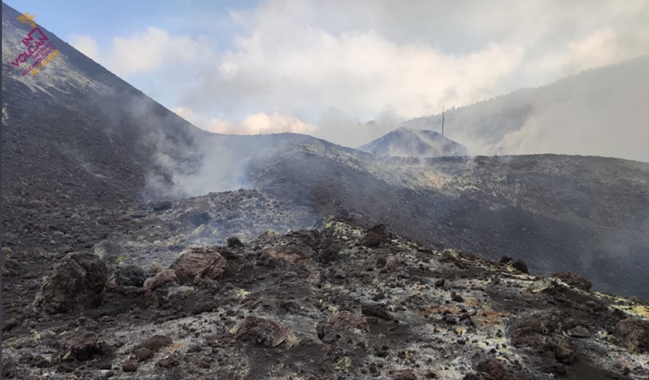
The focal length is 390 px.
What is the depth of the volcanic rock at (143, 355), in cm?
682.4
